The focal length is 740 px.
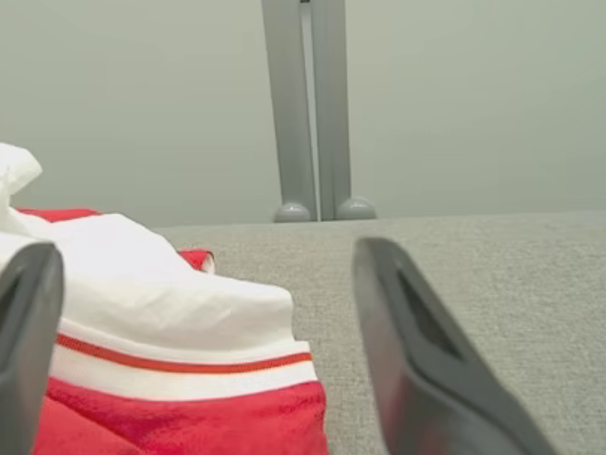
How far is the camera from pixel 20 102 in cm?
75.9

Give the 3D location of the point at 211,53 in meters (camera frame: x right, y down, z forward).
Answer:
(-0.090, -0.174, 0.732)

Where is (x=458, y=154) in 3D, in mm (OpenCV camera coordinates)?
(154, -73, 775)

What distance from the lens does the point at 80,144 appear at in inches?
30.75

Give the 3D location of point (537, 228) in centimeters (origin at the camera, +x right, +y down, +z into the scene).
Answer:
(13.9, 0.0, 47.2)

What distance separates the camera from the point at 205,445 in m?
0.241

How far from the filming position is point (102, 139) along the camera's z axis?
777 millimetres

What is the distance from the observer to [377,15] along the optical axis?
2.340ft

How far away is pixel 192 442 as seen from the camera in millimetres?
238

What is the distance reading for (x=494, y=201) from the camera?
2.615 feet

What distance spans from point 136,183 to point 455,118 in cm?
33.8

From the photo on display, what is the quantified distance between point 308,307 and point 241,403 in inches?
5.49

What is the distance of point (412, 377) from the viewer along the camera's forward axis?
0.286ft

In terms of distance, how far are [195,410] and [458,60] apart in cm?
56.5

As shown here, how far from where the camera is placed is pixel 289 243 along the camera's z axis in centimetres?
47.0

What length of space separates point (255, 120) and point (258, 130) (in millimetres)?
12
